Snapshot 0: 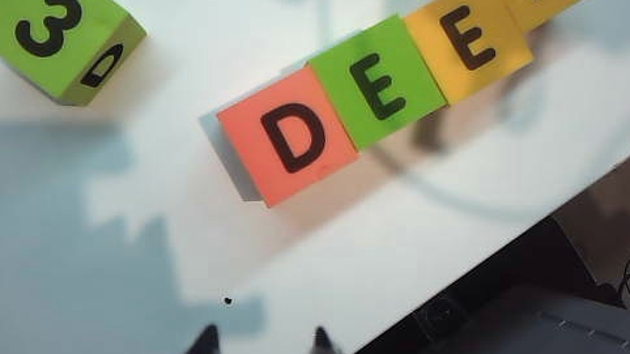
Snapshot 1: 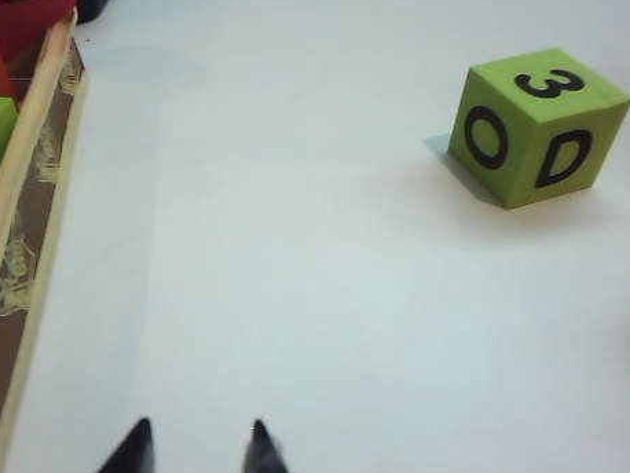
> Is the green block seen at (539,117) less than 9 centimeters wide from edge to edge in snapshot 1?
yes
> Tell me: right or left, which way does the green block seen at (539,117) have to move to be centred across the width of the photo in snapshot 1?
left
